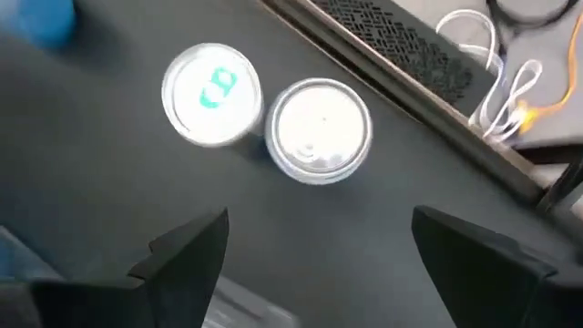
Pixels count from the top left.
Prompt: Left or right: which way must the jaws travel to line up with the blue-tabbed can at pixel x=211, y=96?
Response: left

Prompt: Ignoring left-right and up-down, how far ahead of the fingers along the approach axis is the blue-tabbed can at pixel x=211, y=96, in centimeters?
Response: roughly 6.8 centimeters

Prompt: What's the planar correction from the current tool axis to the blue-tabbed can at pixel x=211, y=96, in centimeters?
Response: left by 5.4 centimeters, then up by 3.5 centimeters

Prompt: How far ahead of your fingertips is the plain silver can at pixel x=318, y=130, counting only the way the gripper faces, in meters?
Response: roughly 0.069 meters

